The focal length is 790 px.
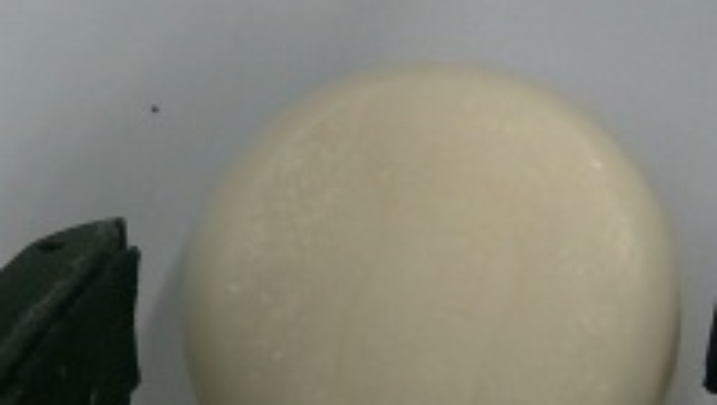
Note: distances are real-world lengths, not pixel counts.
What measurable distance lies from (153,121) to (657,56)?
0.090 metres

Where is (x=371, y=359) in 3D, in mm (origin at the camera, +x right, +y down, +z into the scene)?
(2, 19, 94)

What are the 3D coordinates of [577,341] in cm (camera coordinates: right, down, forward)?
(2.6, 1.7, 9.4)

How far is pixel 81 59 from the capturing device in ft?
0.481

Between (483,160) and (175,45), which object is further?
(175,45)

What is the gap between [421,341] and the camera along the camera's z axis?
0.094m

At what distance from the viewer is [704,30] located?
138 millimetres

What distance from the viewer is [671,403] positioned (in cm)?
12.4

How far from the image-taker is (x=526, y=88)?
4.04 inches

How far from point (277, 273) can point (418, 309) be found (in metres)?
0.018

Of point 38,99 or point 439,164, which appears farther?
point 38,99

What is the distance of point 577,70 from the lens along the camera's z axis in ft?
0.454

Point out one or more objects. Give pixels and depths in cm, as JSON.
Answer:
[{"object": "cream soap ball", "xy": [429, 309], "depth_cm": 9.5}]

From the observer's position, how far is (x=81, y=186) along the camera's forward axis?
0.141m

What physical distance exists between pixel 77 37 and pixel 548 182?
0.096 meters

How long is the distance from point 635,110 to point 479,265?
0.057 metres

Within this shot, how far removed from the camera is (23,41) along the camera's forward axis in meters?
0.149
